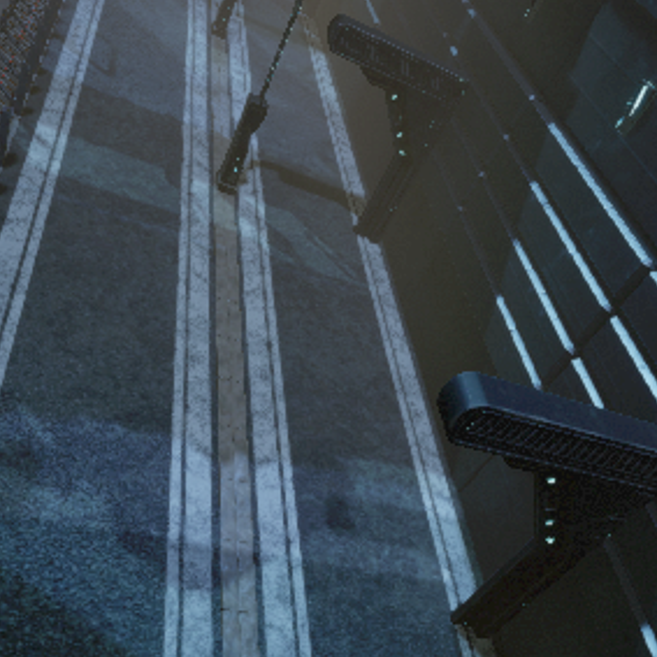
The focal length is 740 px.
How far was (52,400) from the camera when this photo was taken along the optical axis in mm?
12186

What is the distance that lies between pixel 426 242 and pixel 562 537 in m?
10.0

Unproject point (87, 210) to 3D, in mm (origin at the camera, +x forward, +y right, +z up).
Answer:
(16638, -5254, 2462)

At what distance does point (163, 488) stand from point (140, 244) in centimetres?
660

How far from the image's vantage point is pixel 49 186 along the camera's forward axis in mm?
16690

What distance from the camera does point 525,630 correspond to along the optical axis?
11850mm

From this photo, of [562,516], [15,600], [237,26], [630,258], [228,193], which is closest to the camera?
[15,600]

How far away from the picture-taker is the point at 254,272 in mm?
17683

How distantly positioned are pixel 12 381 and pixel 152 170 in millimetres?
8473

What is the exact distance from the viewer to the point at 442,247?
18.4 metres

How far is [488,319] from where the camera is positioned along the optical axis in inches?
598

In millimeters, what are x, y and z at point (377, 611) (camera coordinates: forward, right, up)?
(11720, 800, -4691)

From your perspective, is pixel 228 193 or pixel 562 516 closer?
pixel 562 516

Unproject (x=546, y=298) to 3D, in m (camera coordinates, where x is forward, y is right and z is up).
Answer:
(13.75, 4.00, 0.47)

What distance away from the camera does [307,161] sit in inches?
932

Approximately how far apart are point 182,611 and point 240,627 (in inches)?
34.8

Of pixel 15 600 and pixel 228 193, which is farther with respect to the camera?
pixel 228 193

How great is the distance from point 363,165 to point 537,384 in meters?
13.5

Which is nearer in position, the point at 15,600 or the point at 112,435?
the point at 15,600

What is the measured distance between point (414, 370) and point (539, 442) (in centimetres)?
858

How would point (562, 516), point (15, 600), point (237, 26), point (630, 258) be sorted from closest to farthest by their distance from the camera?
point (15, 600)
point (562, 516)
point (630, 258)
point (237, 26)

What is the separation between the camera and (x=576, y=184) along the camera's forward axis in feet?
45.3

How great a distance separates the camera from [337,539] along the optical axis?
12538mm
